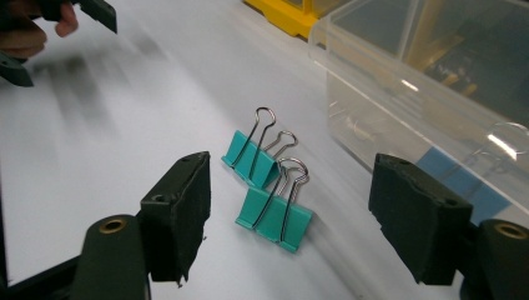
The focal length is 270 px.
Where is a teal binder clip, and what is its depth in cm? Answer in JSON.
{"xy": [271, 215], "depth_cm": 16.7}
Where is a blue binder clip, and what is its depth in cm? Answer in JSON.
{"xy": [248, 159], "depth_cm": 19.4}
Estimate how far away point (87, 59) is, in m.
0.332
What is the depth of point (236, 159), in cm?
19.8
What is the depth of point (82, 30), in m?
0.377
